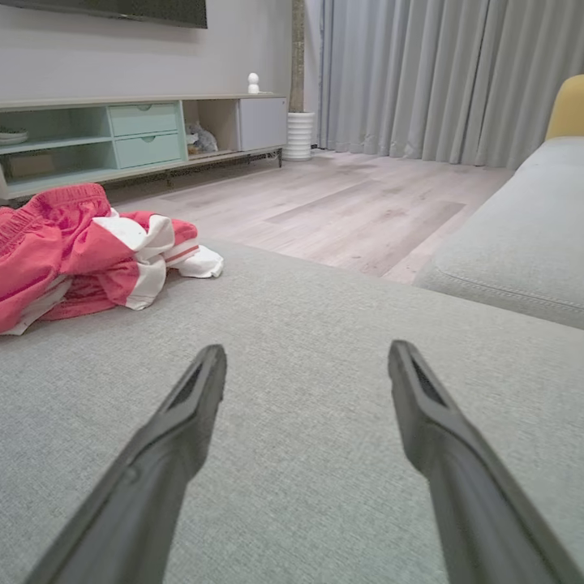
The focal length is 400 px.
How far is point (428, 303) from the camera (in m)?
0.40
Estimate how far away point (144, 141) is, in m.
2.15
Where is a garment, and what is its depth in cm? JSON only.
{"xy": [33, 264], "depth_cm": 33.0}
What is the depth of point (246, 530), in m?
0.19
